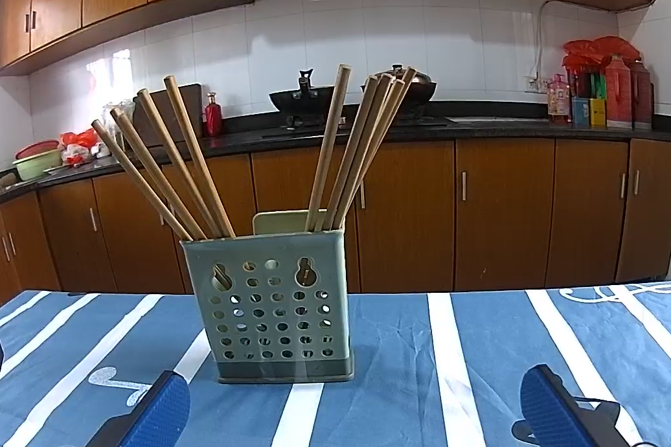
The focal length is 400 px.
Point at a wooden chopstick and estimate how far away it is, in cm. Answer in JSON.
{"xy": [315, 197], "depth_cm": 27.7}
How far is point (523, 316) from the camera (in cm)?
42.9
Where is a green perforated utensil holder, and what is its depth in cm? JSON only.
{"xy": [268, 290], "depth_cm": 31.3}
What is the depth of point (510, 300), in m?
0.464
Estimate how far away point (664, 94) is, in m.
1.400
